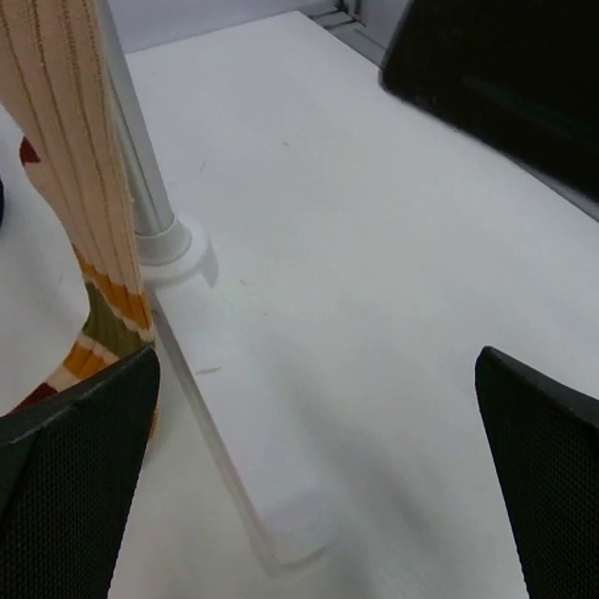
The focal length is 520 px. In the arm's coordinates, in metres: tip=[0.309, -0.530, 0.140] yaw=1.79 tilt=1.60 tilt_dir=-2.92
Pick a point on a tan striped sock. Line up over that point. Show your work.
Tan striped sock: pixel (29, 36)
Going straight down, the gripper lands at: (307, 493)
Gap right in the image: about -0.086 m
Gap up in the image: about 0.069 m
Image right, in the arm's axes = (cos(yaw), sin(yaw)) = (cos(1.79), sin(1.79)) = (-0.217, 0.976)
Image up, in the arm's axes = (-sin(yaw), cos(yaw)) = (-0.976, -0.217)
Move = gap right * image right + gap up * image up = -0.086 * (-0.217, 0.976) + 0.069 * (-0.976, -0.217) = (-0.049, -0.099) m
Target = tip + move = (0.309, -0.530) + (-0.049, -0.099) = (0.260, -0.629) m
Length of the move = sqrt((-0.049)^2 + (-0.099)^2) = 0.110 m
Lined up before the move (within 0.02 m)? 0.110 >= 0.02, so no
